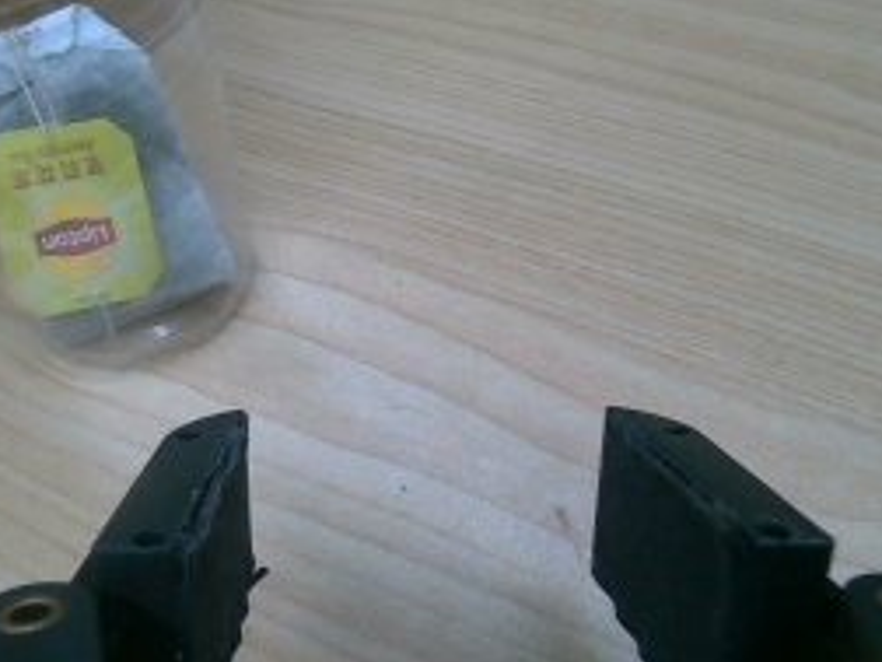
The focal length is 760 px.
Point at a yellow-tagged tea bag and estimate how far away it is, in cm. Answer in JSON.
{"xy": [57, 173], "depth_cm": 13.7}
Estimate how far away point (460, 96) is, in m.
0.19
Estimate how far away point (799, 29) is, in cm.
19.1
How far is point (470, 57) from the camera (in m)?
0.20
